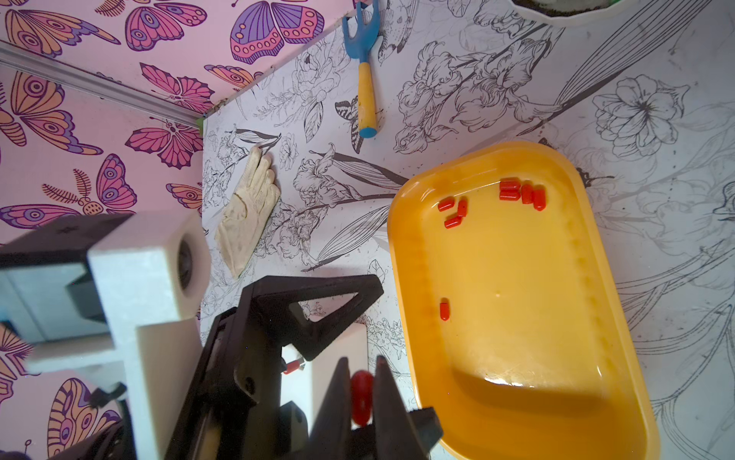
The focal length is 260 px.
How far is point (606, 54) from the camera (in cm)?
23.1
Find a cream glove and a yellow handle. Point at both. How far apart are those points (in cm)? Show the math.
Cream glove: pixel (251, 205), depth: about 54.0 cm
Yellow handle: pixel (366, 96), depth: about 36.1 cm
Offset in the image plane: about 26.7 cm
Depth offset = 54.0 - 36.1 = 17.9 cm
Straight-line distance = sqrt(offset in the image plane^2 + depth offset^2) = sqrt(26.7^2 + 17.9^2) = 32.1 cm
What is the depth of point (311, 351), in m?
0.19
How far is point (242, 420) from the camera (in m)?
0.12
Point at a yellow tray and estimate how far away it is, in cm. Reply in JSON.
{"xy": [526, 376], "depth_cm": 25.2}
